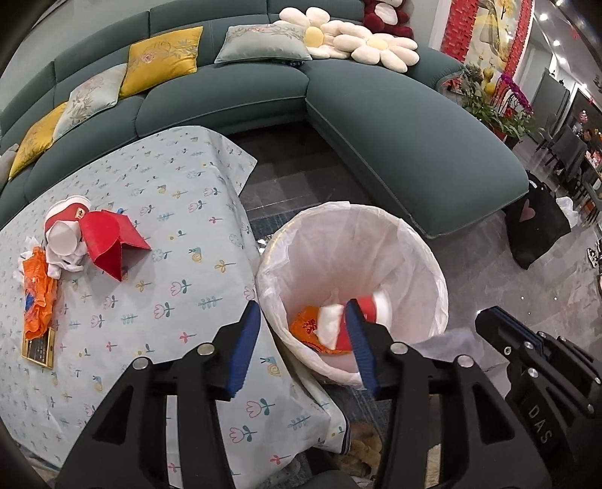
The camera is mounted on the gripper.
[request] Tell me the distance from the viewpoint to point column 290, row 162.
A: 510 mm
B: 1026 mm
C: 2066 mm
[reply] B: 1026 mm
[request] Farther one, point column 272, row 93 or point column 422, row 320?
A: point column 272, row 93
B: point column 422, row 320
[reply] A: point column 272, row 93
[request] If I'm looking through this camera, how far away is point column 304, row 178?
A: 443 mm
B: 969 mm
[reply] B: 969 mm
